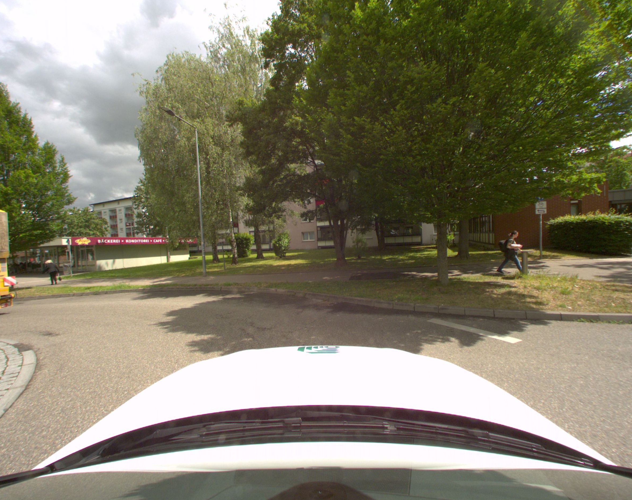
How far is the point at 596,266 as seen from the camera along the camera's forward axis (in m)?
9.08

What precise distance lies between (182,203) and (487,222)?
2195 centimetres

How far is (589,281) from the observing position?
7.02m

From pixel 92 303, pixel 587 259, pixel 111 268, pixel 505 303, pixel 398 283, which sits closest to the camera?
pixel 505 303

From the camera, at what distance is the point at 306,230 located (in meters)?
38.3

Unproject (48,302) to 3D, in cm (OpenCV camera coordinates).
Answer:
(-1121, 214, 1083)

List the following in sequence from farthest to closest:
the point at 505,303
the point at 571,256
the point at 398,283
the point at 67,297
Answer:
the point at 67,297
the point at 571,256
the point at 398,283
the point at 505,303

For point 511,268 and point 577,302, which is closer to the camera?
point 577,302

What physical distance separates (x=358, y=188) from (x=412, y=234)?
80.6ft

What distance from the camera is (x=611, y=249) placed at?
10970 mm

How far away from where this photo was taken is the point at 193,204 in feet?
52.8

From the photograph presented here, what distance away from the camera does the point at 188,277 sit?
1499 cm

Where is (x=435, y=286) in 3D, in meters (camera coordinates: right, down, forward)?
(3.38, 1.02, 7.37)

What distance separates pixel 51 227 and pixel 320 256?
1805cm

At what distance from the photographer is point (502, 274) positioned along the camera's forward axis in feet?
29.0

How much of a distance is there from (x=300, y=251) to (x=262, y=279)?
21.8 m

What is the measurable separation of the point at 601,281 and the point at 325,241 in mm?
29262

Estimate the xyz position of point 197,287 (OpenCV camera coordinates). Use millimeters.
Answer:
(-5195, 1610, 11374)

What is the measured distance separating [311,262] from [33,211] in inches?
601

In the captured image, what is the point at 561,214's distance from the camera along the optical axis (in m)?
15.7

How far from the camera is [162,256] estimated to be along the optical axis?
31954 mm

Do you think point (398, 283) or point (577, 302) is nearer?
point (577, 302)

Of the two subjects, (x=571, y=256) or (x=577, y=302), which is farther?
(x=571, y=256)
